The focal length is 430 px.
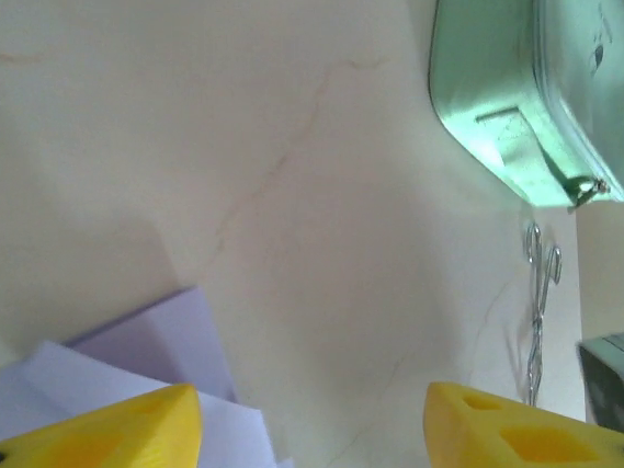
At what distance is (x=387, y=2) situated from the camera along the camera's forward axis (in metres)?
0.327

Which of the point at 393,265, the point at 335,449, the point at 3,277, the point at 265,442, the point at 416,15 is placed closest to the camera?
the point at 3,277

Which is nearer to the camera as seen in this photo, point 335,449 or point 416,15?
point 335,449

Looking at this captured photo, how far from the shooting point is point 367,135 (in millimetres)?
302

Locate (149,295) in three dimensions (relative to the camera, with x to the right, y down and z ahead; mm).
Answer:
(-73, 28, 191)

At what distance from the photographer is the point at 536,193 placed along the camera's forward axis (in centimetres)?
42.1

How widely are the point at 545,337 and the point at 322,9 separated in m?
0.428

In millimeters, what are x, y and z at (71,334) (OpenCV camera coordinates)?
(-96, 40, 168)

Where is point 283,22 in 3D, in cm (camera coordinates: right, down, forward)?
(-1.7, -12.4, 25.5)

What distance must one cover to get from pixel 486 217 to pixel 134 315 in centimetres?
33.9

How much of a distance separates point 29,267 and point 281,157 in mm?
137

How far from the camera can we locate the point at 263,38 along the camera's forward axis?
9.62 inches

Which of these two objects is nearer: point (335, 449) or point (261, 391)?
point (261, 391)

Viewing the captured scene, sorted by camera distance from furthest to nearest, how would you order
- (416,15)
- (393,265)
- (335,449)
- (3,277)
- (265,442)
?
(416,15) → (393,265) → (335,449) → (265,442) → (3,277)

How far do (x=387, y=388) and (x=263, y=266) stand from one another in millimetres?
136

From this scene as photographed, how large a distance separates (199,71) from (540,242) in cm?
43.6

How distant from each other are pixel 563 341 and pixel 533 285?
0.115 m

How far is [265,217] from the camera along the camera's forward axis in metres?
0.237

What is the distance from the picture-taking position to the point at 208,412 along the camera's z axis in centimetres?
20.5

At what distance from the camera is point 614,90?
422mm

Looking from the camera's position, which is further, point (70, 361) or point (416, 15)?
point (416, 15)

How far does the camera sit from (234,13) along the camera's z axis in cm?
23.2

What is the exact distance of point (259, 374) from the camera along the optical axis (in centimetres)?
22.8
